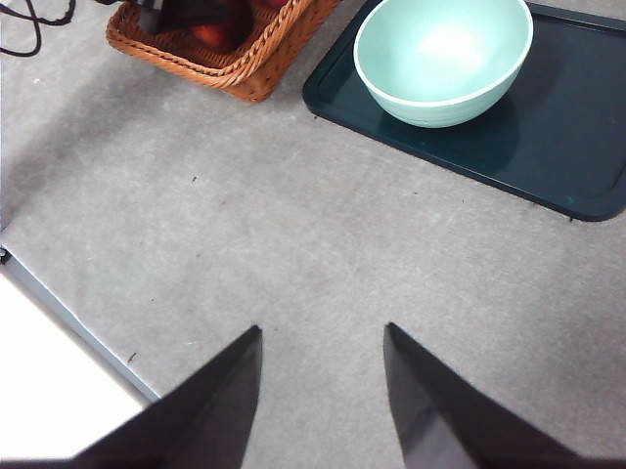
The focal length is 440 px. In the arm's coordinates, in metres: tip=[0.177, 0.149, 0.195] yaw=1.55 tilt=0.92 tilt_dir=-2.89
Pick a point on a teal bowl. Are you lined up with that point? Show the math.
Teal bowl: at (437, 61)
Where the gripper would land if lowered straight down: (415, 414)
Offset right in the image ≈ 0.046 m
Offset up in the image ≈ 0.268 m
Image right, in the arm's axes = (cos(yaw), sin(yaw)) = (cos(1.55), sin(1.55)) = (0.021, 1.000)
Image up, in the arm's axes = (-sin(yaw), cos(yaw)) = (-1.000, 0.021)
Move = offset right * image right + offset up * image up = 0.046 * (0.021, 1.000) + 0.268 * (-1.000, 0.021) = (-0.267, 0.052) m
Target = tip + move = (0.177, 0.149) + (-0.267, 0.052) = (-0.090, 0.201) m
Distance to move = sqrt((-0.267)^2 + 0.052^2) = 0.272 m
Lined up (within 0.02 m)? 0.272 >= 0.02, so no
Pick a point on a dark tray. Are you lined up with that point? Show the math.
Dark tray: at (549, 146)
Where the gripper would land if lowered straight down: (415, 414)
Offset right in the image ≈ 0.110 m
Offset up in the image ≈ 0.172 m
Image right, in the arm's axes = (cos(yaw), sin(yaw)) = (cos(1.55), sin(1.55)) = (0.021, 1.000)
Image up, in the arm's axes = (-sin(yaw), cos(yaw)) = (-1.000, 0.021)
Move = offset right * image right + offset up * image up = 0.110 * (0.021, 1.000) + 0.172 * (-1.000, 0.021) = (-0.170, 0.114) m
Target = tip + move = (0.177, 0.149) + (-0.170, 0.114) = (0.007, 0.263) m
Distance to move = sqrt((-0.170)^2 + 0.114^2) = 0.205 m
Lined up (within 0.02 m)? 0.205 >= 0.02, so no
